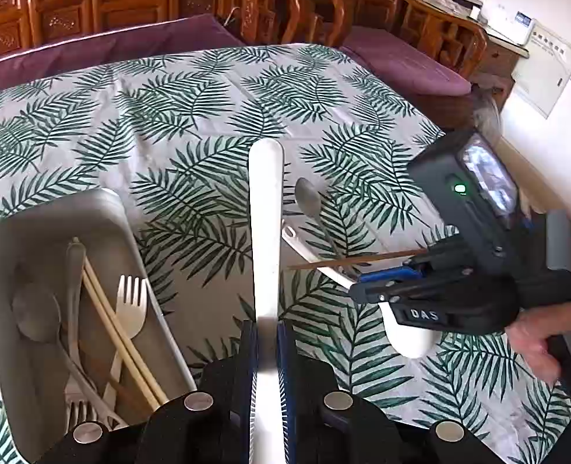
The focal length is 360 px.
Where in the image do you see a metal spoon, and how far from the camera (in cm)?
(35, 312), 22.7 cm

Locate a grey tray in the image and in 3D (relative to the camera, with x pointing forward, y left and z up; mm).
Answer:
(53, 219), at (263, 200, 12)

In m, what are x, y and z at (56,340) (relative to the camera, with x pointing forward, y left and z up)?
(0.229, 0.178, -0.084)

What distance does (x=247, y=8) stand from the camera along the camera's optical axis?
926 millimetres

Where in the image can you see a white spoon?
[265,225]

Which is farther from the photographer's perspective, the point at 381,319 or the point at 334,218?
the point at 334,218

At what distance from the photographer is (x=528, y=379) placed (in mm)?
283

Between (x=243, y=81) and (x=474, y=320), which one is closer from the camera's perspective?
(x=474, y=320)

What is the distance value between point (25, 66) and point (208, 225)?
2.971 ft

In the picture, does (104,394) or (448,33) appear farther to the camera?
(448,33)

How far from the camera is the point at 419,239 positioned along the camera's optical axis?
0.381m

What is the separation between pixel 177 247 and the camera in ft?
1.032

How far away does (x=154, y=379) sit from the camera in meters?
0.219

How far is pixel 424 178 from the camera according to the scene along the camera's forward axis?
0.548ft

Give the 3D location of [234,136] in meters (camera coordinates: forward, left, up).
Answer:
(0.441, 0.064, 0.121)

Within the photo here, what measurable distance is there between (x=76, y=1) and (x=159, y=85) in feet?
2.609

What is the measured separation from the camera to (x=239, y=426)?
0.242 ft

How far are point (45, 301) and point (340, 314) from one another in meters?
0.247

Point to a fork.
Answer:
(131,301)

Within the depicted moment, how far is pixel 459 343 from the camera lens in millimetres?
301

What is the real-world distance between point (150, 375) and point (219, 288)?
0.323 feet

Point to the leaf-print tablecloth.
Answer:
[181, 108]
